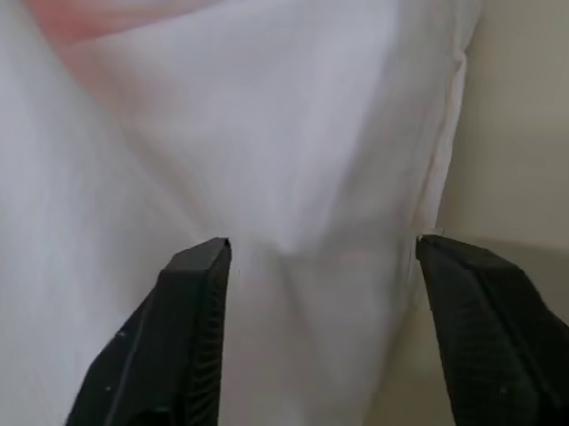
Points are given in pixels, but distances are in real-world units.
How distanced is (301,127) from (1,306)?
71 mm

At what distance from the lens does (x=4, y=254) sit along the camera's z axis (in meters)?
0.10

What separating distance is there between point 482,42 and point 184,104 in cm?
7.9

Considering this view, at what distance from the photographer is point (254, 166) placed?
0.12 metres

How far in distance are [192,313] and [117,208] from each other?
3.9 cm

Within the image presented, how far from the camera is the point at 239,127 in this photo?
120 mm

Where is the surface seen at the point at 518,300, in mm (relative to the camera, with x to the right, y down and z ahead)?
(33, 12, 71)

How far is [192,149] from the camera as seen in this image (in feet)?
0.39

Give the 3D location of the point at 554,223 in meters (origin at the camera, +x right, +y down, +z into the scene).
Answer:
(0.062, 0.002, 0.116)

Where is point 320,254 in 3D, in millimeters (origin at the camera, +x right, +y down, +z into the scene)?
(8, 9, 109)

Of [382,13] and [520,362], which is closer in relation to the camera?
[520,362]

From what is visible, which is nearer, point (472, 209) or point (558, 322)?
point (558, 322)

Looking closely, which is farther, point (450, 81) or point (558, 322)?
point (450, 81)

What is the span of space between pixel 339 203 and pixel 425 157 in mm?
25

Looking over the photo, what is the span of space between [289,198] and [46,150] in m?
0.05

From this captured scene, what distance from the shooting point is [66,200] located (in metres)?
0.10

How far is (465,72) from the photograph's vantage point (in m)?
0.13

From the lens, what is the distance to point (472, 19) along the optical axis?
0.432 ft

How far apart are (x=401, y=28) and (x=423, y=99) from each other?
16 millimetres

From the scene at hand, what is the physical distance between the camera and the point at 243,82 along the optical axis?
123 mm

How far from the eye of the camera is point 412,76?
112mm
